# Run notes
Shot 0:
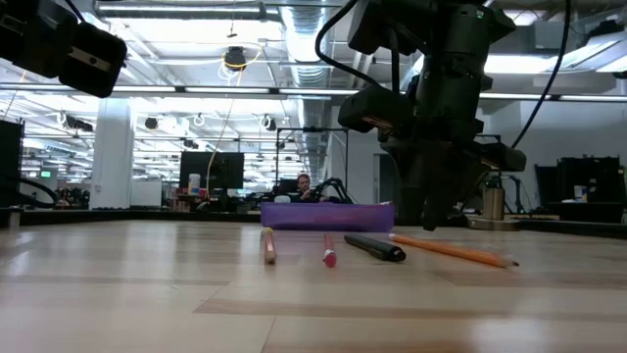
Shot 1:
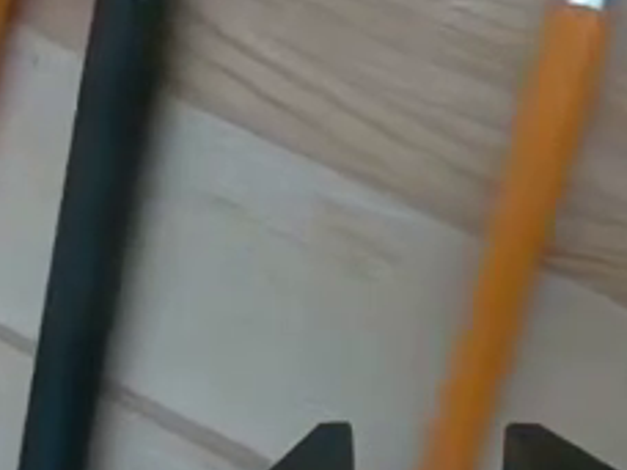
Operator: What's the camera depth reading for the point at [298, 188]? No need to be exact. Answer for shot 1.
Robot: 125 millimeters.
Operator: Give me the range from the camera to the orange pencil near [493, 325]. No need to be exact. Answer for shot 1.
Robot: 118 millimeters.
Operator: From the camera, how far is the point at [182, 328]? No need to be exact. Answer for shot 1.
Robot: 133 millimeters.
